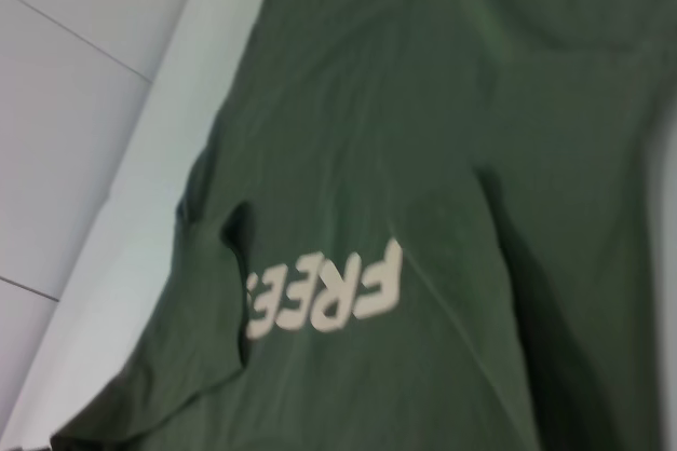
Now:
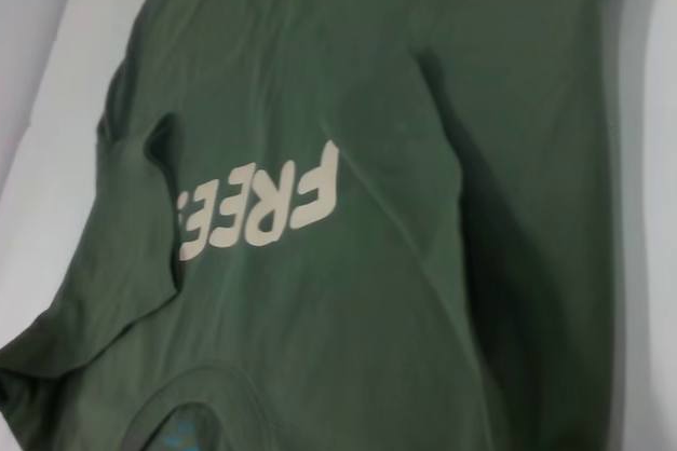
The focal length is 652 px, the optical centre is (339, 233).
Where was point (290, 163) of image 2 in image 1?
[355, 255]
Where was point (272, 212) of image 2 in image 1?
[337, 299]
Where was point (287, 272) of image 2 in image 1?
[349, 357]
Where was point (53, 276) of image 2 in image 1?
[123, 343]
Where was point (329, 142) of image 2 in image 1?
[393, 240]
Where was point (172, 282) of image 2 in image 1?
[238, 358]
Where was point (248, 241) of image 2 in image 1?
[313, 325]
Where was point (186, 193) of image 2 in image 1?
[255, 275]
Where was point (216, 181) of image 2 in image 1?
[284, 266]
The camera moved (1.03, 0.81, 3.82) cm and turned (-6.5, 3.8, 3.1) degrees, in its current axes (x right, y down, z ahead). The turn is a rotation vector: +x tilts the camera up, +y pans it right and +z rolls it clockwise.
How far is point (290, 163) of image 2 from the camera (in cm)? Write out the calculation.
Match in image 1: (355, 255)
Lens distortion: small
With the camera's turn undone = (355, 255) rotated by (6.5, -3.8, -3.1) degrees = (311, 181)
Disparity in x = 311 - 290 = 21 px
Pixels from centre = 311 - 339 = -28 px
Depth = (focal length * move right - pixels from centre * move ahead) / disparity = (652 * 1.03 - (-28) * 3.82) / 21 = (671.56 - (-106.96)) / 21 = 778.52 / 21 = 37.1 cm
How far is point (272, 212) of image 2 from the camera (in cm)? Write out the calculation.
Match in image 1: (337, 299)
Lens distortion: small
With the camera's turn undone = (337, 299) rotated by (6.5, -3.8, -3.1) degrees = (295, 226)
Disparity in x = 295 - 272 = 23 px
Pixels from centre = 295 - 339 = -44 px
Depth = (focal length * move right - pixels from centre * move ahead) / disparity = (652 * 1.03 - (-44) * 3.82) / 23 = (671.56 - (-168.08)) / 23 = 839.64 / 23 = 36.5 cm
